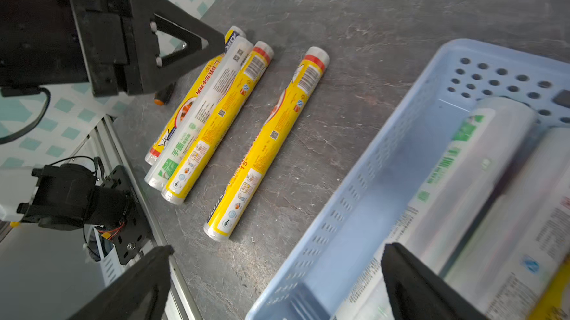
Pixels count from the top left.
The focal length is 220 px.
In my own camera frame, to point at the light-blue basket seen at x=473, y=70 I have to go up.
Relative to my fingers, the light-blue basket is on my right.
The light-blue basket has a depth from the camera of 223mm.
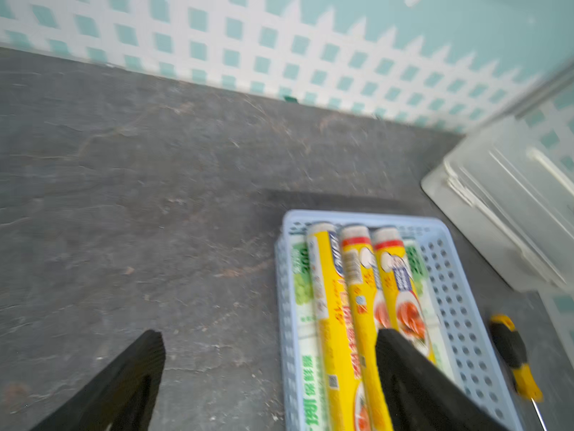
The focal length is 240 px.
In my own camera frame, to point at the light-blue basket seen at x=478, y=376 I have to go down.
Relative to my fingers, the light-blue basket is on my right.
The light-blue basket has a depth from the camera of 301mm.
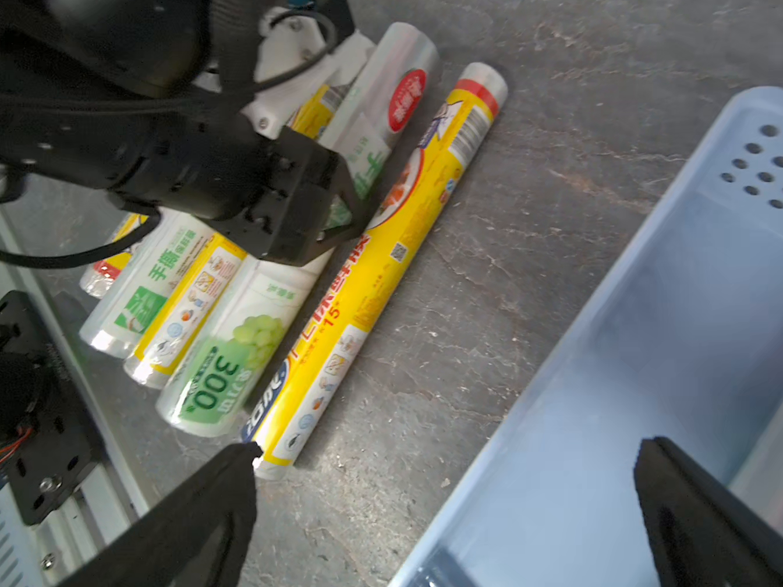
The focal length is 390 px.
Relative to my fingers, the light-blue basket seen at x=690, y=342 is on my right.
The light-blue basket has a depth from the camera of 246mm.
